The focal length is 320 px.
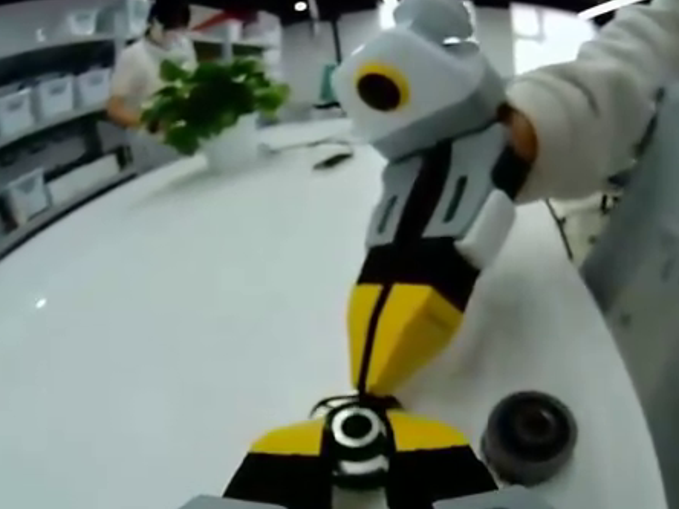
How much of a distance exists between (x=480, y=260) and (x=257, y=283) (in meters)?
0.190

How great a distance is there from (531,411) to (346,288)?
0.159 meters

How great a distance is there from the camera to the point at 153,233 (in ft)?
1.380

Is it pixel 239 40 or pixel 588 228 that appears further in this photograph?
pixel 239 40

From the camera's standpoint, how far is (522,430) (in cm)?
10.0

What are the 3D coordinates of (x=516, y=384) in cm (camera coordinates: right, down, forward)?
(9.1, 6.7, 14.1)

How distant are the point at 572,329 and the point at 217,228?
38.8 cm

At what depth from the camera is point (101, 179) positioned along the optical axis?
1971 millimetres

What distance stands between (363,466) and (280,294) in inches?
6.23

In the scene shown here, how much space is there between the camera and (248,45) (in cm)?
322.4

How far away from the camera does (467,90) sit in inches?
4.84

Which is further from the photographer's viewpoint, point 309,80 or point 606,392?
point 309,80

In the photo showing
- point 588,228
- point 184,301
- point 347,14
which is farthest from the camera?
point 347,14

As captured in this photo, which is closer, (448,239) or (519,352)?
(448,239)

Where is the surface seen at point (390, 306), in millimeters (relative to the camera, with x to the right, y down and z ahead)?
(20, 20, 126)

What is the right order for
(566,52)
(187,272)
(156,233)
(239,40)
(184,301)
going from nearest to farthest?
1. (184,301)
2. (187,272)
3. (156,233)
4. (239,40)
5. (566,52)

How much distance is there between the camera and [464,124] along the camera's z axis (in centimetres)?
13.9

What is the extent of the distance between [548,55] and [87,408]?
5715mm

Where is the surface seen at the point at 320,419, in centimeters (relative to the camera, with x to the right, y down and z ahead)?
(-0.7, 6.0, 10.7)

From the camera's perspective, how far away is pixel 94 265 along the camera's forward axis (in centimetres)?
35.5

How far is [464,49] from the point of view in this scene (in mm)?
126

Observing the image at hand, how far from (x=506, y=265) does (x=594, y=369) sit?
120 millimetres

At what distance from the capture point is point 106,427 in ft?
0.444
